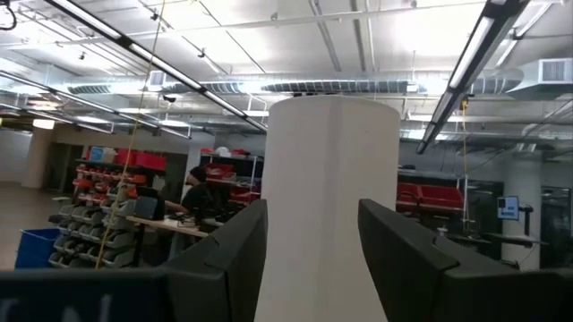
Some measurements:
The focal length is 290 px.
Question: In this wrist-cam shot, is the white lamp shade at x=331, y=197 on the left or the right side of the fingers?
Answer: In the photo, the white lamp shade at x=331, y=197 is found to the right of the gripper.

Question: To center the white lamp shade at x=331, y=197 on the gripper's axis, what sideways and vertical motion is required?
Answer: The sideways and vertical offset from the gripper's axis to the white lamp shade at x=331, y=197 is 3.1 cm to the right and 7.1 cm down.

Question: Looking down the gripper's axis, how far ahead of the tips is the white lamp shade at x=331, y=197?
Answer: Moving straight along its axis, the tool tip reaches the level of the white lamp shade at x=331, y=197 after 15.7 cm.

